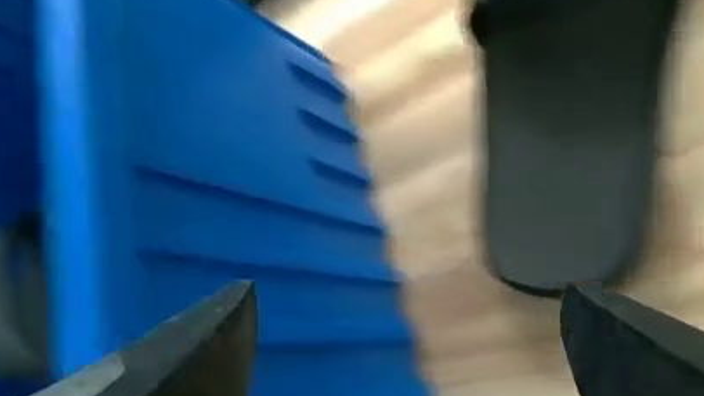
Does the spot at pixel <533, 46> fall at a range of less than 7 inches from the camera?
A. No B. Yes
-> A
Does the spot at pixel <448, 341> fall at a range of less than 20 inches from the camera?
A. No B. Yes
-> B
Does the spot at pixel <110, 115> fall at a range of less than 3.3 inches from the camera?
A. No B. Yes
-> A
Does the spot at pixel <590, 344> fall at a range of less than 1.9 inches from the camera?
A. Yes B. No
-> B
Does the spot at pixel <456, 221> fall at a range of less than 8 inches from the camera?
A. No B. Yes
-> A
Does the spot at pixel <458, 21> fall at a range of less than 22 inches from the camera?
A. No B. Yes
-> B
